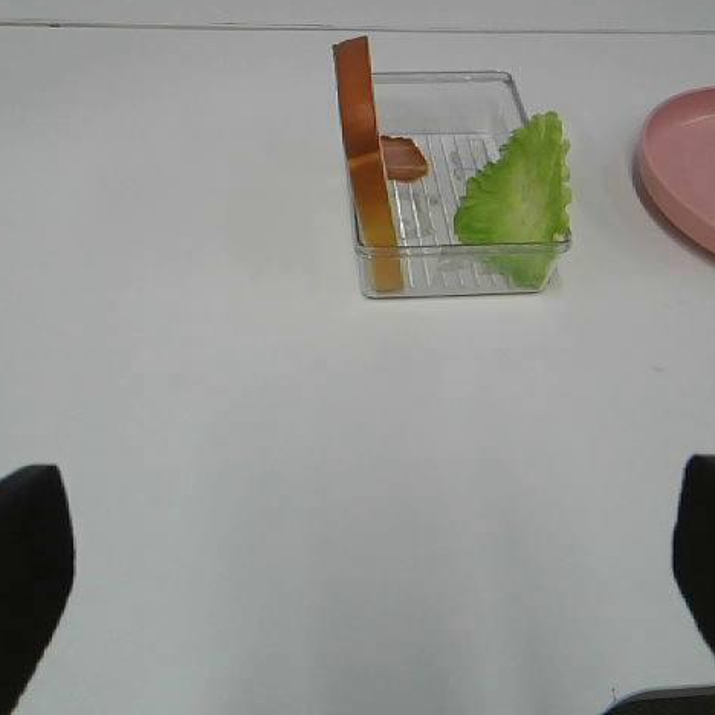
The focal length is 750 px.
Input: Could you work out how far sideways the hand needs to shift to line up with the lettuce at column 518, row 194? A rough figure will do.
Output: right: 10cm
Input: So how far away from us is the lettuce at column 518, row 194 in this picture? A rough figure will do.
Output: about 51cm
